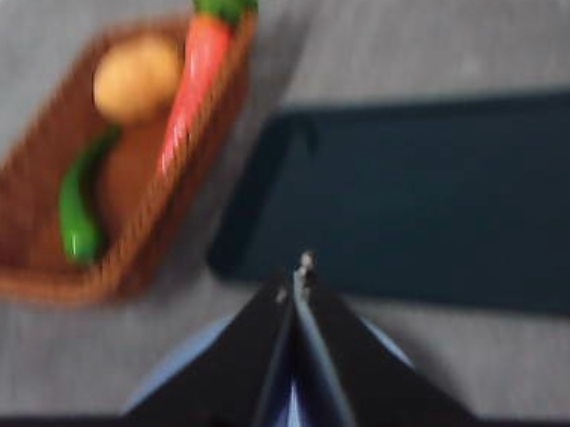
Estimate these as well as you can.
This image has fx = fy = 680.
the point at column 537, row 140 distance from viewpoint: 42.3 centimeters.
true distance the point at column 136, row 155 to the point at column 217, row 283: 17.2 centimeters.
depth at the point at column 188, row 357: 44.7 centimeters.
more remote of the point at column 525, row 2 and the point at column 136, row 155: The point at column 136, row 155.
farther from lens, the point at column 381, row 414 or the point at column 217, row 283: The point at column 217, row 283.
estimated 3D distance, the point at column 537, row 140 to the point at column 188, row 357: 26.1 centimeters.
